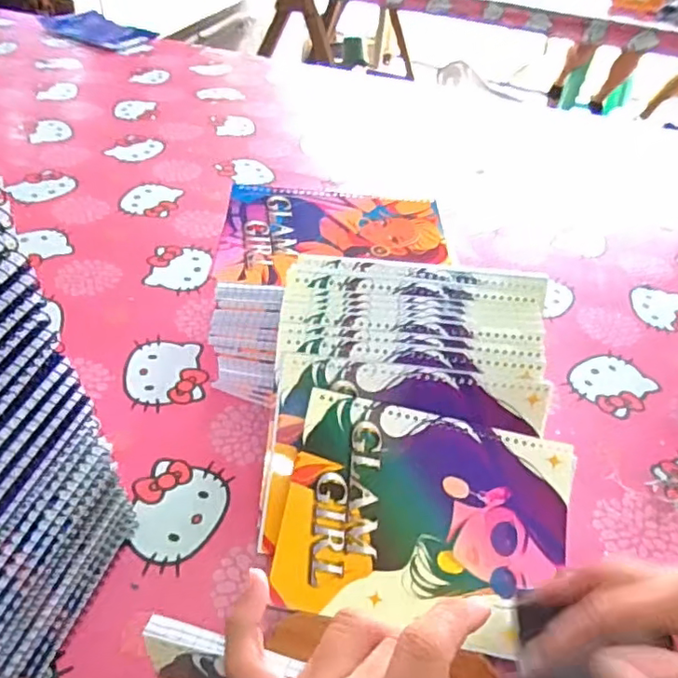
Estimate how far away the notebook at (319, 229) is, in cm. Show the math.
Opposite edges: (221, 238), (448, 255)
Real size ≈ 20.3 cm
Size in pixels = √((448 − 221)² + (255 − 238)²) = 228 px
Focal length ≈ 570 px
Depth = focal length × real size / size in pixels = 570 × 20.3 / 228 = 50.8 cm
